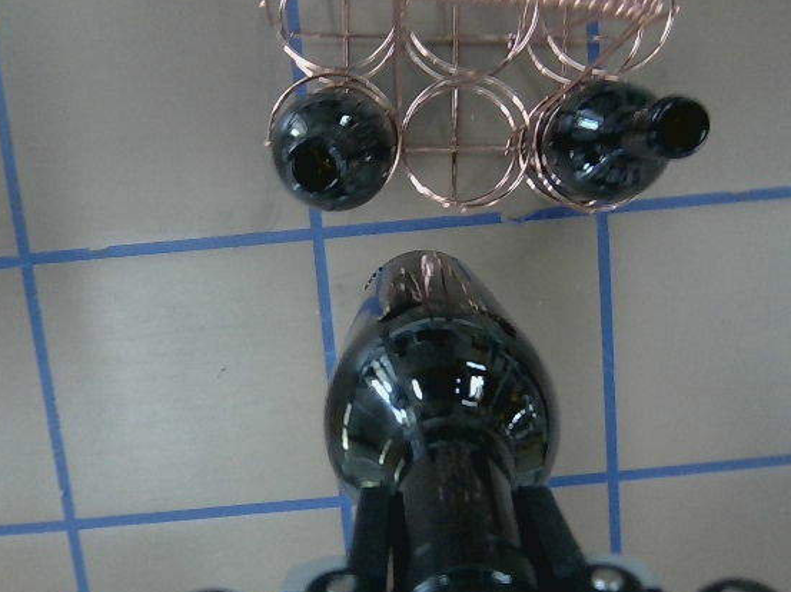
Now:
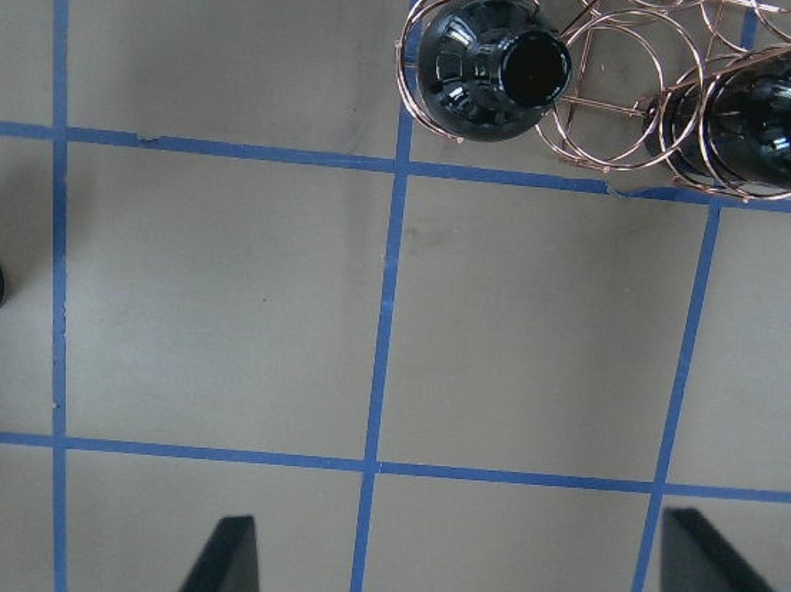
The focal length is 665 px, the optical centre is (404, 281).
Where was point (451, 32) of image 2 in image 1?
[290, 133]
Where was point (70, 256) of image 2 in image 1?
[53, 361]
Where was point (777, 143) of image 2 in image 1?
[586, 167]
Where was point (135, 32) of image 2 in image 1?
[72, 165]
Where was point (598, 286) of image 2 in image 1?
[513, 304]
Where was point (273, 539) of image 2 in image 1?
[273, 581]
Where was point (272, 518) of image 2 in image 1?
[268, 564]
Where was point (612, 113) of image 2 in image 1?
[488, 153]
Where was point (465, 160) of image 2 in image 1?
[371, 218]
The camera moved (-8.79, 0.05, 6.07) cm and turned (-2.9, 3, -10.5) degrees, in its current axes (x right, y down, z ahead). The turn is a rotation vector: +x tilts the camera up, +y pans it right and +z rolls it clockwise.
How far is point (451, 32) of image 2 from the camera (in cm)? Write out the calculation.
In image 1: (290, 133)
Lens distortion: small
Without the rotation = (290, 133) rotated by (2.9, -3, 10.5) degrees = (285, 74)
Parallax in x = 285 − 451 = -166 px
Pixels from centre = 285 − 404 = -119 px
Depth = (focal length × move right − pixels from centre × move ahead) ÷ parallax = (665 × (-8.79) − (-119) × 6.07) ÷ (-166) = (-5845.35 − (-722.33)) ÷ (-166) = -5123.02 ÷ (-166) = 30.9 cm
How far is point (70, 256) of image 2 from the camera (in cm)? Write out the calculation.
In image 1: (53, 361)
Lens distortion: small
Without the rotation = (53, 361) rotated by (2.9, -3, 10.5) degrees = (2, 259)
Parallax in x = 2 − 70 = -68 px
Pixels from centre = 2 − 404 = -402 px
Depth = (focal length × move right − pixels from centre × move ahead) ÷ parallax = (665 × (-8.79) − (-402) × 6.07) ÷ (-68) = (-5845.35 − (-2440.14)) ÷ (-68) = -3405.21 ÷ (-68) = 50.1 cm
